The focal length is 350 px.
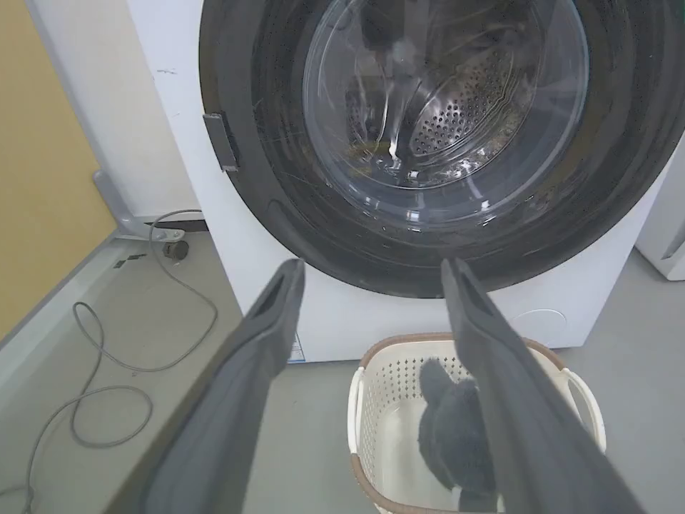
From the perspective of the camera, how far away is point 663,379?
565mm

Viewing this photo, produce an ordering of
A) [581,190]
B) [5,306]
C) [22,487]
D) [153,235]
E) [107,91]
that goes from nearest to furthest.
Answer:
[581,190], [22,487], [5,306], [107,91], [153,235]

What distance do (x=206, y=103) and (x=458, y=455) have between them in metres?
0.456

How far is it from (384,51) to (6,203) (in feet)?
2.811

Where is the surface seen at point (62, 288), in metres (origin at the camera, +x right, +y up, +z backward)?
(-0.685, -0.077, -0.906)

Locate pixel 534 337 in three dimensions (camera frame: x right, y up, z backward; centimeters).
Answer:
(34.1, -14.5, -59.1)

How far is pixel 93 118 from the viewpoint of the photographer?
94.1 centimetres

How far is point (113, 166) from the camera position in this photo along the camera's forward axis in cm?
102.7

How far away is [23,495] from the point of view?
583 millimetres

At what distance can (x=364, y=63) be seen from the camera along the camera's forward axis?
0.377 meters

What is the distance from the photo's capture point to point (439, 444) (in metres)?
0.398

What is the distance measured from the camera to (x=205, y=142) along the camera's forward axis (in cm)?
41.0

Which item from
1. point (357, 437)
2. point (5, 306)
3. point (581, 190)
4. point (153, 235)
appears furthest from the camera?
point (153, 235)

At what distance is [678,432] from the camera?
0.493 m

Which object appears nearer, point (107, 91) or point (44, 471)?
point (44, 471)

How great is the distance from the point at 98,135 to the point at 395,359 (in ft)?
3.201

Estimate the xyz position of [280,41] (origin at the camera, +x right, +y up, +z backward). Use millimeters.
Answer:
(-60, 207, -332)

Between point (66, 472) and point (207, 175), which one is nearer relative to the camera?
point (207, 175)

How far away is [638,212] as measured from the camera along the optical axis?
0.425 m

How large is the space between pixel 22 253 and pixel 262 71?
793mm

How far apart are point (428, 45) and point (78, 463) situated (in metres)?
0.830

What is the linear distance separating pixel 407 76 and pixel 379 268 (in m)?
0.239
